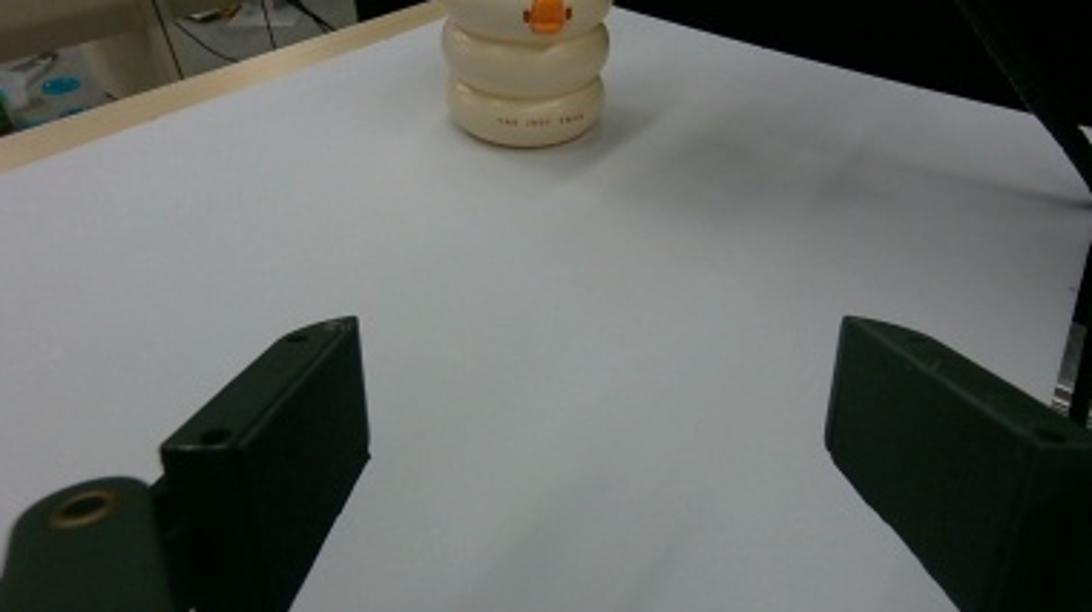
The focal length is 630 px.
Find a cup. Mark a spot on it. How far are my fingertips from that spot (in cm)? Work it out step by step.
Where the fingertips would meet: pixel (602, 349), depth ≈ 11.4 cm
Cup: pixel (524, 53), depth ≈ 34.6 cm
Forward = object depth − fingertip depth = 34.6 − 11.4 = 23.2 cm
Right of the fingertips ≈ -2.3 cm
Down from the fingertips ≈ -14.9 cm
Total distance = √(forward² + right² + down²) = √(23.2² + (-2.3)² + (-14.9)²) = 27.7 cm
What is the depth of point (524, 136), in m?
0.38
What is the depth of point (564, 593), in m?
0.19
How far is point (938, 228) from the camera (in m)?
0.34
